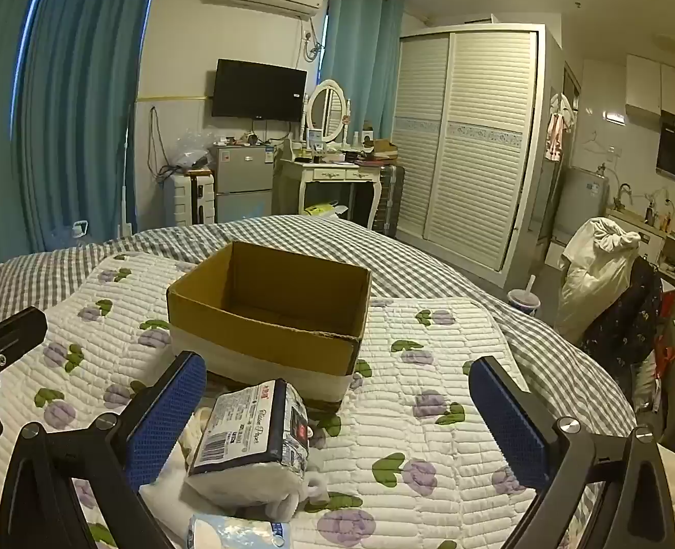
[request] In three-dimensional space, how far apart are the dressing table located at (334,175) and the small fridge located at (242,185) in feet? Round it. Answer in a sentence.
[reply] As the crow flies, the dressing table located at (334,175) to the small fridge located at (242,185) is 2 feet.
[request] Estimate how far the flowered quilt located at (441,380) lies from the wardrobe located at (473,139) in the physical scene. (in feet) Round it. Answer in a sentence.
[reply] The estimated distance from the flowered quilt located at (441,380) to the wardrobe located at (473,139) is 8 feet.
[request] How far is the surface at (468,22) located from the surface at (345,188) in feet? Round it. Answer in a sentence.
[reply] The distance of the surface at (468,22) from the surface at (345,188) is about 7 feet.
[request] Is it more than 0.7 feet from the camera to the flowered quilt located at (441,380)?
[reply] yes
